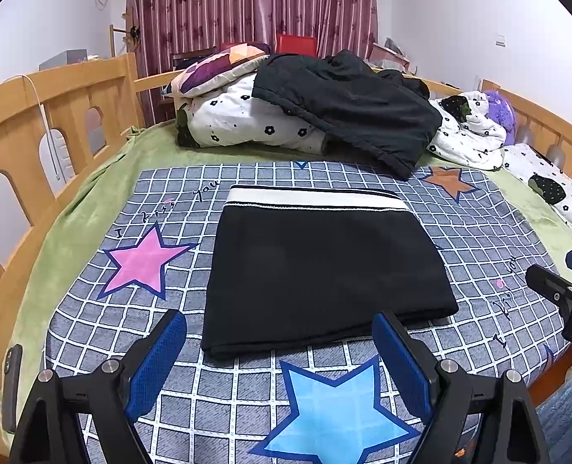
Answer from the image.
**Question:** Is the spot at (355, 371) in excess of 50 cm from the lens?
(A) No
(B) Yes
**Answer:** A

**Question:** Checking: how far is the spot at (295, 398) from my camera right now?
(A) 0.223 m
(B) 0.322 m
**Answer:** A

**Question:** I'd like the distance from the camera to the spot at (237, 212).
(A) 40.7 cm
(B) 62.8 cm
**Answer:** A

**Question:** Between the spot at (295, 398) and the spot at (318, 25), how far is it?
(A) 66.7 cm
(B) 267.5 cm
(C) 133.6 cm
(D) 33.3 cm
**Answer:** B

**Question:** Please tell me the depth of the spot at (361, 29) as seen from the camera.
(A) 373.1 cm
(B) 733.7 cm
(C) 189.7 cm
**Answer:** C

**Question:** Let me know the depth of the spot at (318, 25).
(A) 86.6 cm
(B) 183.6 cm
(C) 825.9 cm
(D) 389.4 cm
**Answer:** B

